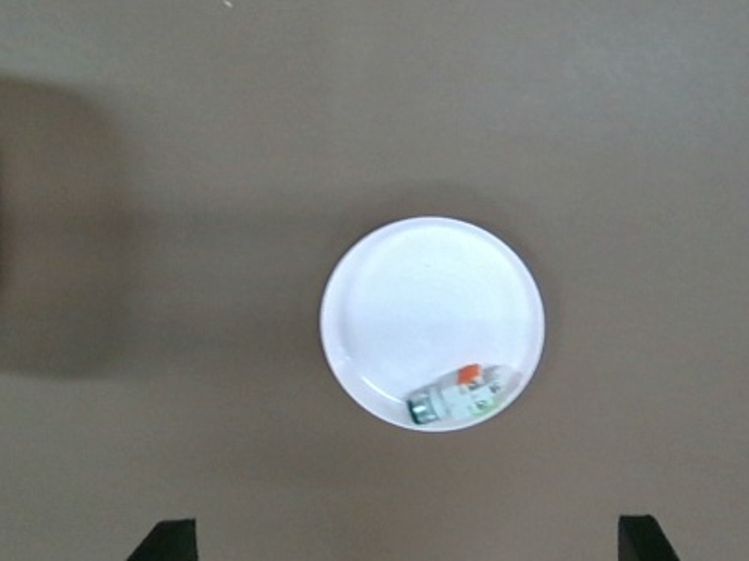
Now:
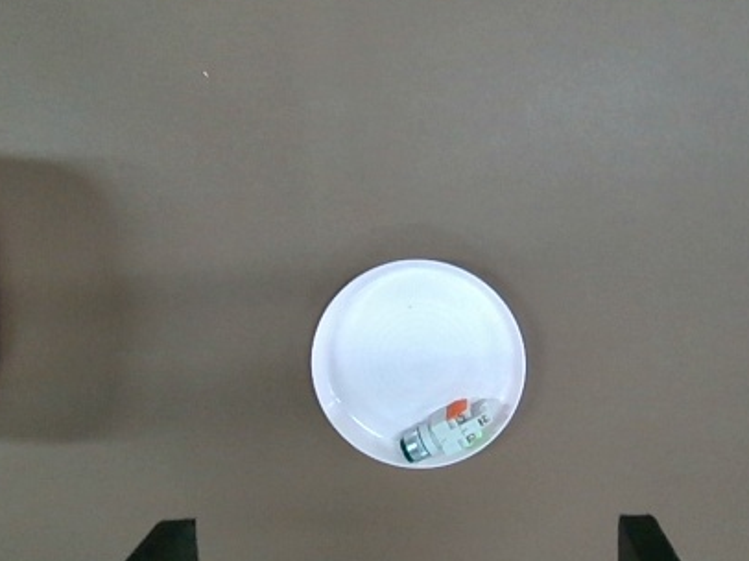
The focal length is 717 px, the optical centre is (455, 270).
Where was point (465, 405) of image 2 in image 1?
[478, 370]
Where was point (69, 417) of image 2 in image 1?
[68, 354]
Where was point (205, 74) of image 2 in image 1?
[228, 4]
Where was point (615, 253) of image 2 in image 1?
[645, 225]
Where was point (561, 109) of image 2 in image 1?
[603, 69]
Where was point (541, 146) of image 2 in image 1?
[578, 107]
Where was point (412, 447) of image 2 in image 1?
[420, 409]
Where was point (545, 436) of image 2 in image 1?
[556, 407]
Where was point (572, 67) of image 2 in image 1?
[619, 25]
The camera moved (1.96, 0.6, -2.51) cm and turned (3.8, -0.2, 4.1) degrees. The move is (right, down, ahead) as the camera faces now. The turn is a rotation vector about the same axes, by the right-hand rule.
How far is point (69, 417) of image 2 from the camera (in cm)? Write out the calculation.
Match in image 1: (68, 354)
Lens distortion: small
With the camera's turn undone = (68, 354) rotated by (-3.8, 0.2, -4.1) degrees = (76, 430)
Disparity in y = 430 - 417 = 13 px
Pixels from centre = 430 - 270 = 160 px
Depth = (focal length * move down - pixels from centre * move ahead) / disparity = (717 * 0.6 - 160 * (-2.51)) / 13 = (430.2 - (-401.6)) / 13 = 831.8 / 13 = 64.0 cm
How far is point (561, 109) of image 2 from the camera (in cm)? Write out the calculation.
Match in image 1: (603, 69)
Lens distortion: small
With the camera's turn undone = (603, 69) rotated by (-3.8, 0.2, -4.1) degrees = (590, 109)
Disparity in x = 590 - 561 = 29 px
Pixels from centre = 590 - 455 = 135 px
Depth = (focal length * move right - pixels from centre * move ahead) / disparity = (717 * 1.96 - 135 * (-2.51)) / 29 = (1405.32 - (-338.85)) / 29 = 1744.17 / 29 = 60.1 cm
